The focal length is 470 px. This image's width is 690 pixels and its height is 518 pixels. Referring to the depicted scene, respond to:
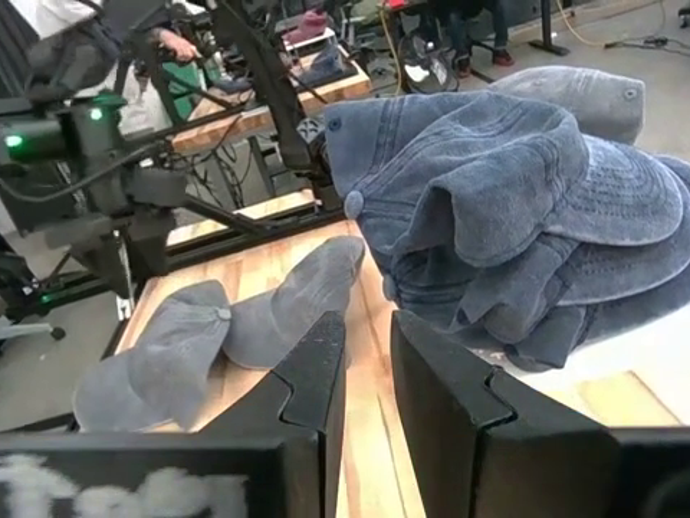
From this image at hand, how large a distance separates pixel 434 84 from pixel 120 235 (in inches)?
157.69

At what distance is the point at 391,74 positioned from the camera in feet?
13.321

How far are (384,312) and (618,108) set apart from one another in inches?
13.27

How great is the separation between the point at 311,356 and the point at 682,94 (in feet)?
11.381

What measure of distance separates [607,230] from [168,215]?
47.6 cm

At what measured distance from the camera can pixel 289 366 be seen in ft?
0.251

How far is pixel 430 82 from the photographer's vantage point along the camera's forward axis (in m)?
4.040

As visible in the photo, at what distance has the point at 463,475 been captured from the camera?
0.068 m

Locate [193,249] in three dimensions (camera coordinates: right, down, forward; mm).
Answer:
(-288, -18, 879)

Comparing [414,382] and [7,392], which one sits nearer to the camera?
[414,382]

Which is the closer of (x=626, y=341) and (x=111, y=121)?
(x=626, y=341)

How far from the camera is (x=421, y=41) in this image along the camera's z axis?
410.2 centimetres

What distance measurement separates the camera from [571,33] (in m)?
4.291

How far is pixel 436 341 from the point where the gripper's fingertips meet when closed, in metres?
0.024

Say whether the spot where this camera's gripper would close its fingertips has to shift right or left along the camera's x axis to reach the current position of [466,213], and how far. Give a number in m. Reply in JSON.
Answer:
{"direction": "right", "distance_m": 0.042}

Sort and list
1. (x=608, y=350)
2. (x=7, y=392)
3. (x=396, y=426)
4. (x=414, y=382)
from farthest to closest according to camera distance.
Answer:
(x=7, y=392) → (x=396, y=426) → (x=608, y=350) → (x=414, y=382)

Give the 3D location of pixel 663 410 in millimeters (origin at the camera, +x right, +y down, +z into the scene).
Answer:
(263, 126, 392)

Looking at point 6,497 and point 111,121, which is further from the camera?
point 111,121

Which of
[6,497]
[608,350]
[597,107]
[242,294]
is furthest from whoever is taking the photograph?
[242,294]

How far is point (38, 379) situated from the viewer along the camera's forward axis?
2.192m

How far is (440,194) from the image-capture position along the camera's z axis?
20.3 centimetres

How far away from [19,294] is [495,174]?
0.940 m

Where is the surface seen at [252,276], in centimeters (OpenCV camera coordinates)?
(-15.2, 2.9, 76.1)

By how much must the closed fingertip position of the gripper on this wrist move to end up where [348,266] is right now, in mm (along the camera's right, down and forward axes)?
(-4, -8, 432)

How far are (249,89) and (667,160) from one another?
78.74 inches

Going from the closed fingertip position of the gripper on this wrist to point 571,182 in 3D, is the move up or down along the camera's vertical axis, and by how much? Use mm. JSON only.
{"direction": "up", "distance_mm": 55}

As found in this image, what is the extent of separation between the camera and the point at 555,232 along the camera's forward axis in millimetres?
224
